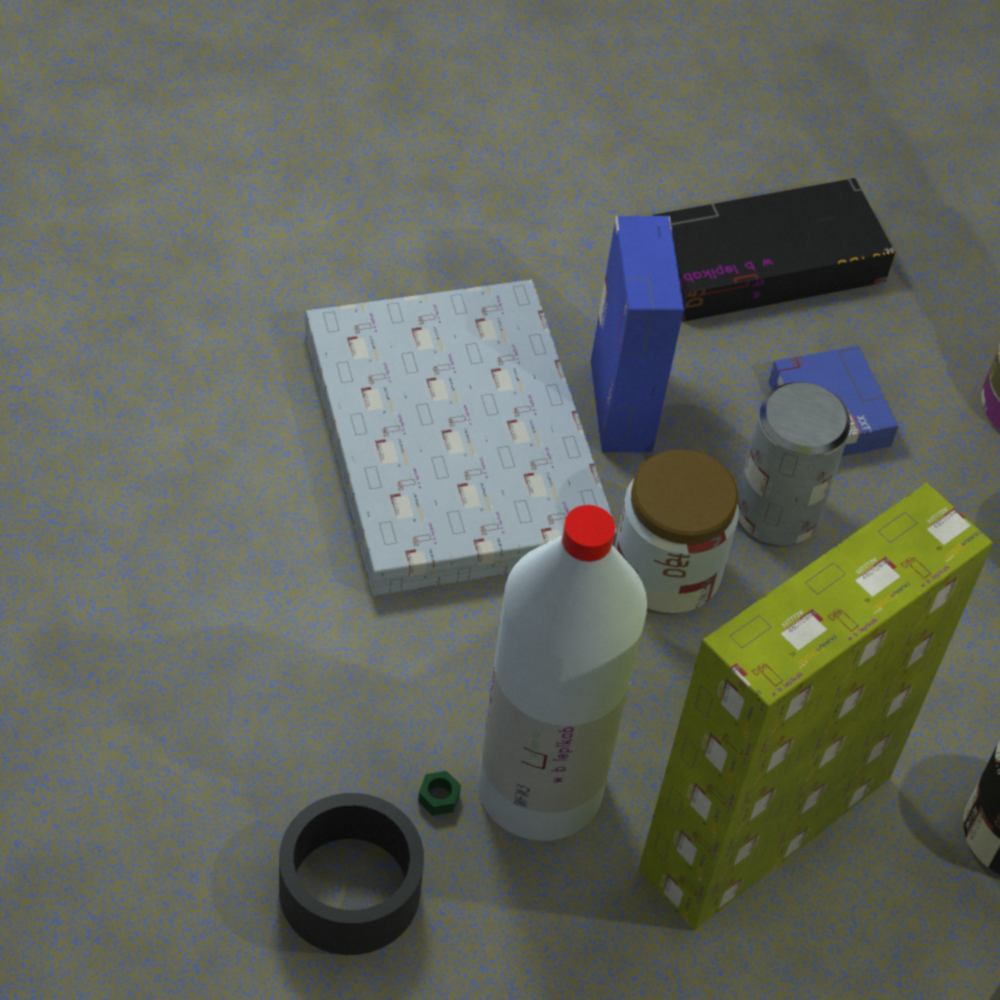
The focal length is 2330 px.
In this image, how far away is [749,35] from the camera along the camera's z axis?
2.077 meters

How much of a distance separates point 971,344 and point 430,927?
682 millimetres

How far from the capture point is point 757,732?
1348mm

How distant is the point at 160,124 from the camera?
1.955m

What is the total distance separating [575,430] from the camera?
175.7 cm

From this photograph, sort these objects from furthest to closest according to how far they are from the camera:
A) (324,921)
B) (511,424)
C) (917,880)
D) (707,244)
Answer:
(707,244) > (511,424) > (917,880) > (324,921)

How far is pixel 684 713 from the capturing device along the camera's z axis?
1.409m

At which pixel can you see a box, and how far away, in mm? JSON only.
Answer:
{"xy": [636, 333], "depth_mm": 1674}

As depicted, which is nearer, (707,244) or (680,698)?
(680,698)

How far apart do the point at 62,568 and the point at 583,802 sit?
423 millimetres

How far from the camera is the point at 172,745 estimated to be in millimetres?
1609

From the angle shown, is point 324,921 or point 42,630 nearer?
point 324,921

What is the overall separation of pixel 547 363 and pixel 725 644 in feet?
1.629

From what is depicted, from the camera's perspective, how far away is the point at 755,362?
1854 mm

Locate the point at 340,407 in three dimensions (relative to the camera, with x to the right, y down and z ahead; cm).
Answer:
(-12.0, -7.0, 175.2)

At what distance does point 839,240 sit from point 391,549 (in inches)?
18.80

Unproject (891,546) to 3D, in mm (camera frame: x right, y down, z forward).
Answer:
(235, 28, 1394)

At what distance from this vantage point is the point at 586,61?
204.1 centimetres
